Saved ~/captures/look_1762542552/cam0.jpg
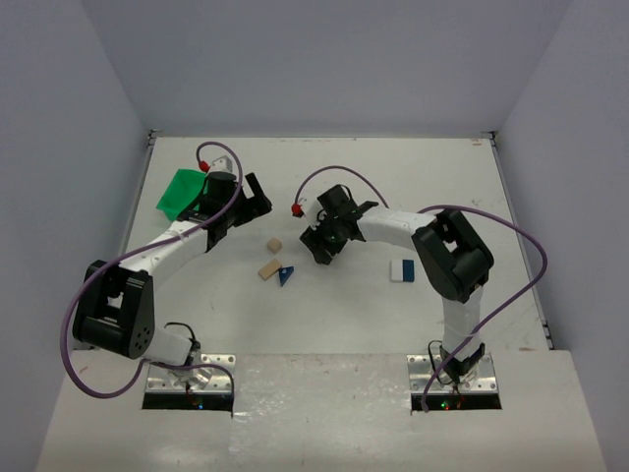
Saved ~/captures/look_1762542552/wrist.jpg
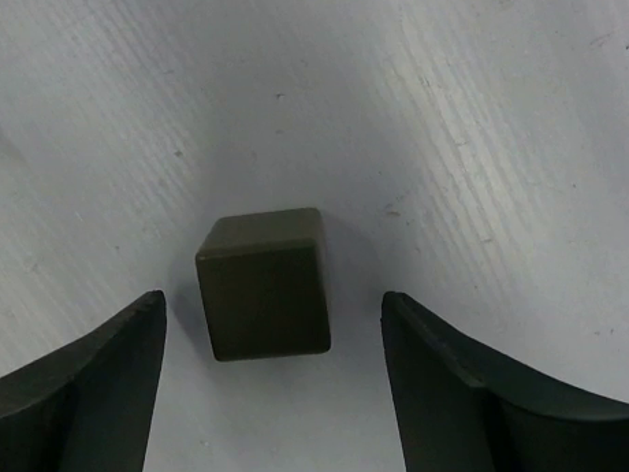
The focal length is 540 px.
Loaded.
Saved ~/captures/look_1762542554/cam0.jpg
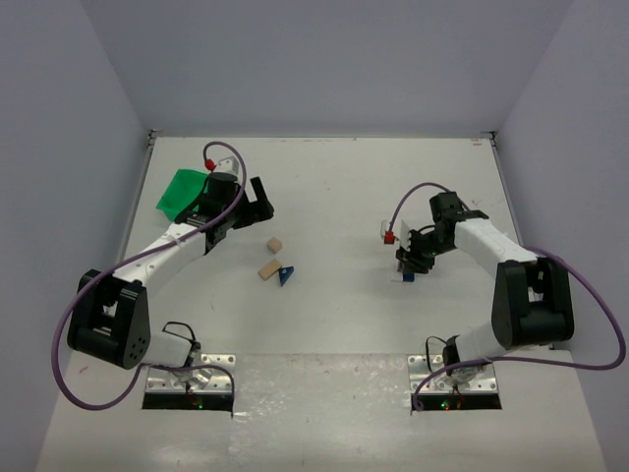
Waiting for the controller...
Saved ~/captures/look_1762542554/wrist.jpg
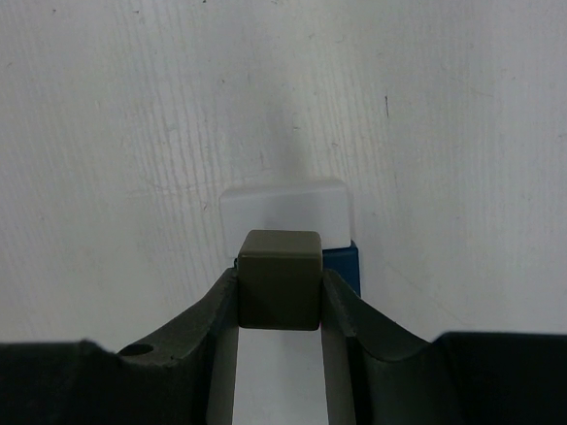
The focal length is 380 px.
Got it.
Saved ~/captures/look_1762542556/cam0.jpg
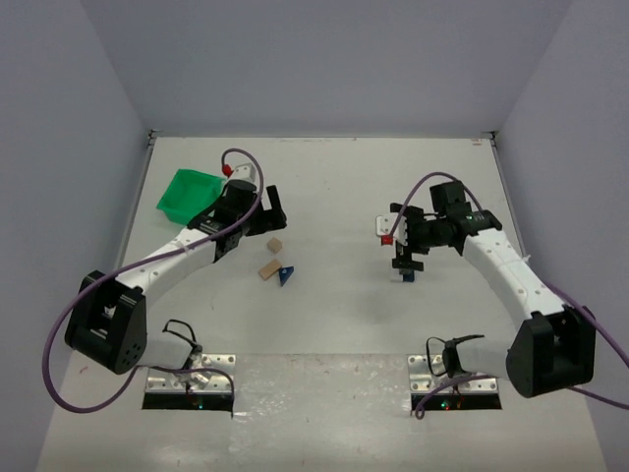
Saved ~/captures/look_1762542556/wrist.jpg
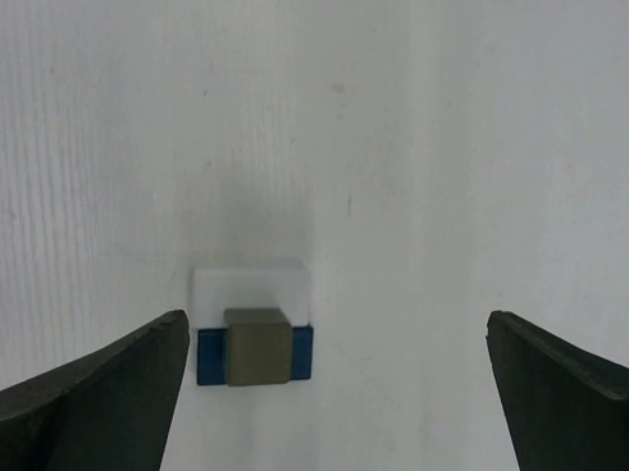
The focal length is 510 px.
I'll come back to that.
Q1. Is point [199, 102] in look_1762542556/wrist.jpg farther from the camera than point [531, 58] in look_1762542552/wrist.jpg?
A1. Yes.

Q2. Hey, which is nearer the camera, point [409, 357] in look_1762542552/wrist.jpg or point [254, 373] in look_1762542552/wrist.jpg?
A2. Point [409, 357] in look_1762542552/wrist.jpg.

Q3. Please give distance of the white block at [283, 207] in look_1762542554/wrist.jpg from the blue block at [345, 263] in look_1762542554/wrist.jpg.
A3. 3.9 cm.

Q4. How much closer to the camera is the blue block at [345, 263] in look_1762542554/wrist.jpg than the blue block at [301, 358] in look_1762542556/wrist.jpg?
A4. 8.5 cm.

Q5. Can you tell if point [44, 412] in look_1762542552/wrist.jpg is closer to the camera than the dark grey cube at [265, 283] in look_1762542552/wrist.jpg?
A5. Yes.

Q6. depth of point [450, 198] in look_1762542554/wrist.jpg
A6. 18.5 cm.

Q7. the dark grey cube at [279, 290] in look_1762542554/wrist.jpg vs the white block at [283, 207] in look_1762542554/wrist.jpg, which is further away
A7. The white block.

